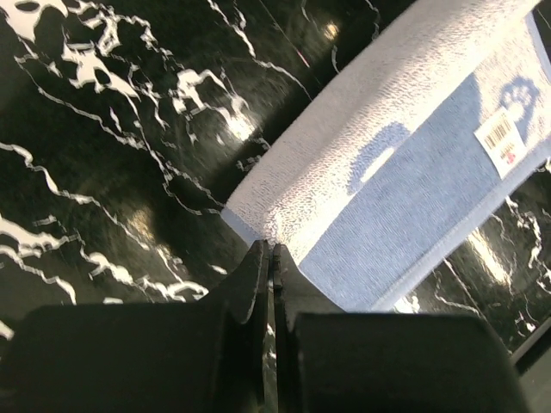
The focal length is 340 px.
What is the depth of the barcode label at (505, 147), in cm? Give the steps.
True size ~ 4.1 cm
Endpoints: (489, 119), (515, 164)
Apparent size = sqrt((515 - 489)**2 + (164 - 119)**2) = 52 px
Distance from the camera = focal length * true size / apparent size = 340 * 4.1 / 52 = 26.8 cm
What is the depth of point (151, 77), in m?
0.186
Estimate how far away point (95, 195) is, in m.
0.193
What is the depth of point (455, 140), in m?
0.250
